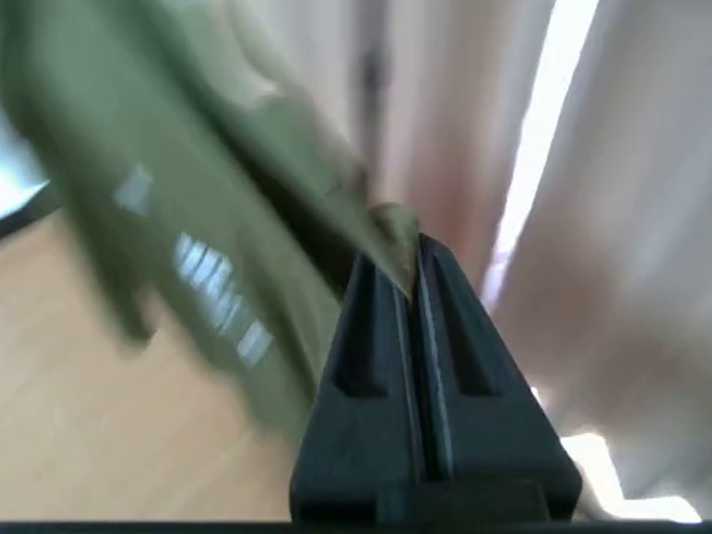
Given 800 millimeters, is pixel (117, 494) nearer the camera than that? nope
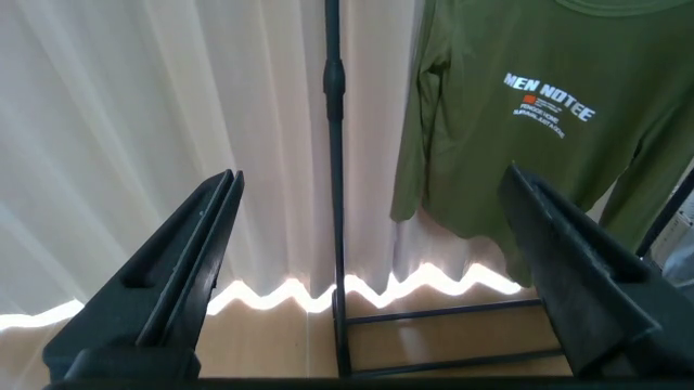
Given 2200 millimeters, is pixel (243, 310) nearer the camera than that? yep
